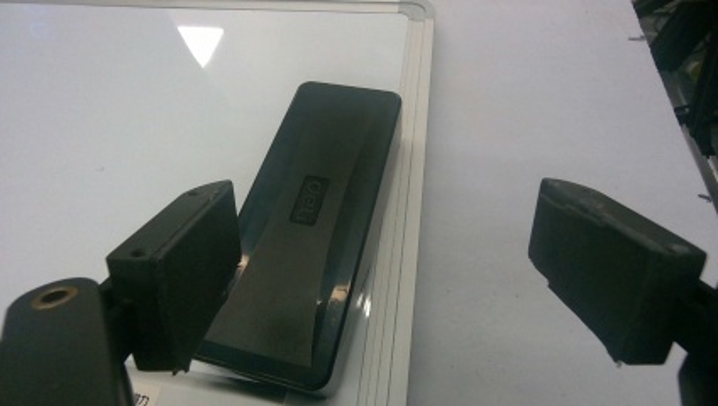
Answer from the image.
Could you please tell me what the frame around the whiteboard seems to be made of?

Metal, probably aluminium

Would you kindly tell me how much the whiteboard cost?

The photo can't tell me that

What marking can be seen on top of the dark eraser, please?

A small rectangular logo

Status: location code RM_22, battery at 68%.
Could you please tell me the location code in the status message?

The location code is RM_22.

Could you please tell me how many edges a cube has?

A cube has twelve edges.

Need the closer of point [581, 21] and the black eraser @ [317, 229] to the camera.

black eraser @ [317, 229]

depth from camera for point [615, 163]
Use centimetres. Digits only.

19.0

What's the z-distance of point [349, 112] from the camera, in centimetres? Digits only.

16.3

